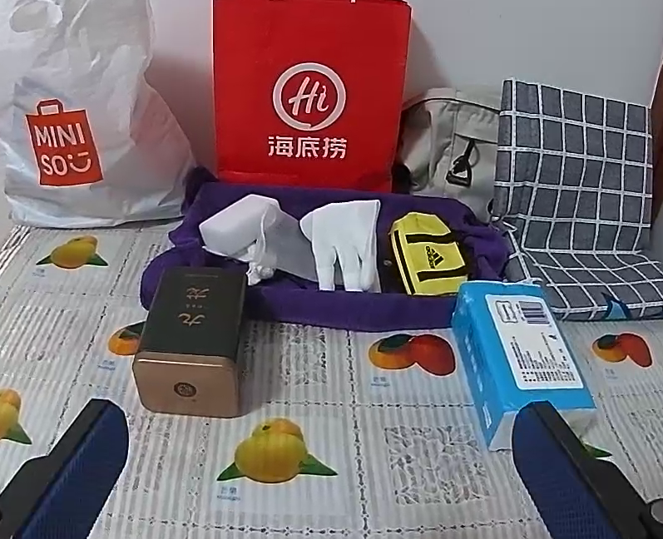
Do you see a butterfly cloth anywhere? no
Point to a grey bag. (450, 141)
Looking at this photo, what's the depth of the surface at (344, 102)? roughly 58.6 cm
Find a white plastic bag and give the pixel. (80, 104)
